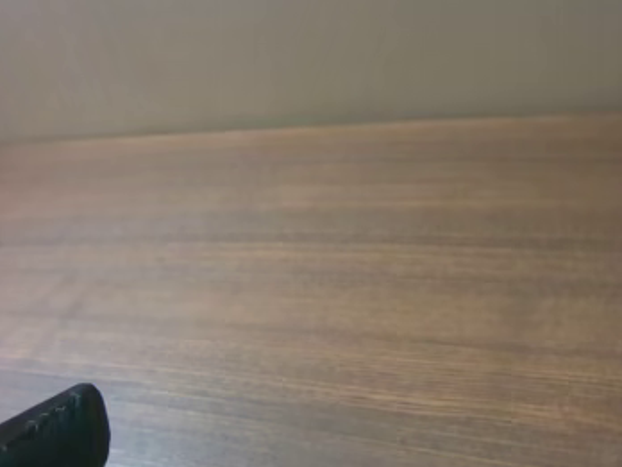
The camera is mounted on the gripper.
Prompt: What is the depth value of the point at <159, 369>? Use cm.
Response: 39.7

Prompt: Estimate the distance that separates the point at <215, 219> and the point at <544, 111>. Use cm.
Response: 35.5

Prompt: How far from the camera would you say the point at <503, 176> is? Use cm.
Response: 49.1

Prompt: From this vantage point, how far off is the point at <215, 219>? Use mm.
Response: 549

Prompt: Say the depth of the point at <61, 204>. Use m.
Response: 0.658

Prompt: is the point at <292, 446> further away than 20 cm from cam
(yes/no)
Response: yes

